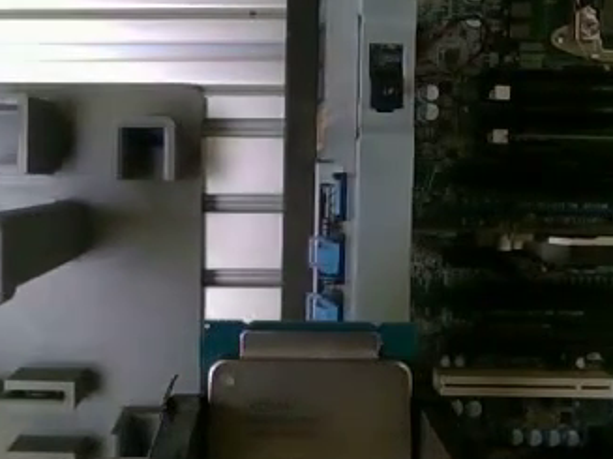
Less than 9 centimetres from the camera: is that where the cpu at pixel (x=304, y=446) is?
No
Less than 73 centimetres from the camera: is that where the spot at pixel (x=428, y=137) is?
Yes
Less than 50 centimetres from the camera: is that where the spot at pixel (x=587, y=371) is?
Yes
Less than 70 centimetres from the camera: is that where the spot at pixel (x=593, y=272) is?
Yes
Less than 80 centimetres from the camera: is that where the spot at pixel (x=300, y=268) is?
Yes
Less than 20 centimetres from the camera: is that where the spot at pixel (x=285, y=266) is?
No
